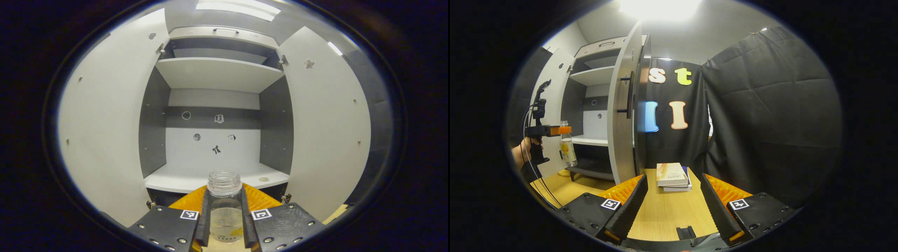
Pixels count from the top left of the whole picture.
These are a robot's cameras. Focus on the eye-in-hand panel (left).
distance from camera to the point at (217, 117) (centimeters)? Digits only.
57.8
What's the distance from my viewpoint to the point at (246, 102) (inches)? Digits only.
24.2
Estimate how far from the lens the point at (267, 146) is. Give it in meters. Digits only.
0.527
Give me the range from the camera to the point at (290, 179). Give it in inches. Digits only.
12.5
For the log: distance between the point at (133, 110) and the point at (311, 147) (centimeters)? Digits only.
49.9
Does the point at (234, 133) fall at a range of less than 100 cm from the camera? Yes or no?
yes
